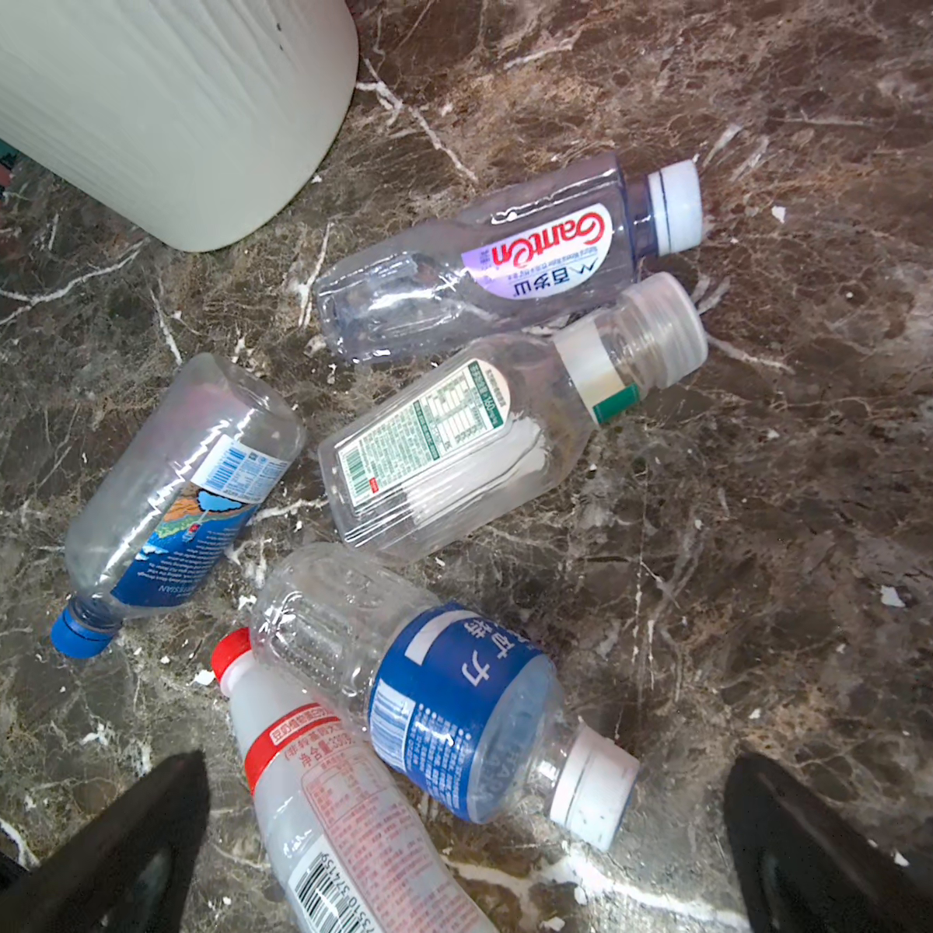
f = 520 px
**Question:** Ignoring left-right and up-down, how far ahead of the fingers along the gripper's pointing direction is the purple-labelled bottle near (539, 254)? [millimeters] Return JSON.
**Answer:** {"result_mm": 175}

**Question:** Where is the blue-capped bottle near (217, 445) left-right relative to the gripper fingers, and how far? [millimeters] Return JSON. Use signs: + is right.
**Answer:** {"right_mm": -120}

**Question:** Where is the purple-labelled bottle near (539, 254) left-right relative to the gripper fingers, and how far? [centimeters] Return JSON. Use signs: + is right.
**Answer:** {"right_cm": 3.5}

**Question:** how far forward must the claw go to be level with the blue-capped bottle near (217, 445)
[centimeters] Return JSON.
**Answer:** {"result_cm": 18.2}

